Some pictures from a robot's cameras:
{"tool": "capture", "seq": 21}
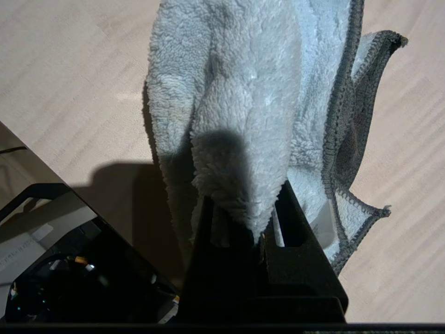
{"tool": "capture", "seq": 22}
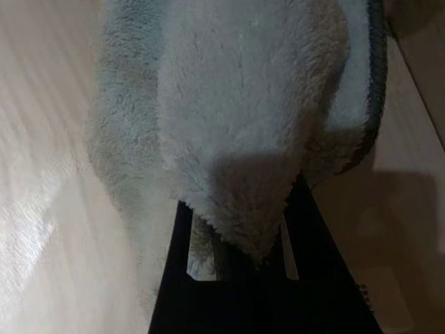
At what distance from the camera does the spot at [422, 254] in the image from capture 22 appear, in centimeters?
28.2 centimetres
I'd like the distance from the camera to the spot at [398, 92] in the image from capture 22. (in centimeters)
29.0 centimetres
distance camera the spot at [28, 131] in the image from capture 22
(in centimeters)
27.9 centimetres
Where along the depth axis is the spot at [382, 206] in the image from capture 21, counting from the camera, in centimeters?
18.5 centimetres
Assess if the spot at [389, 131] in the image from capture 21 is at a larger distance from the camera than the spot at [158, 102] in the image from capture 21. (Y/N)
Y
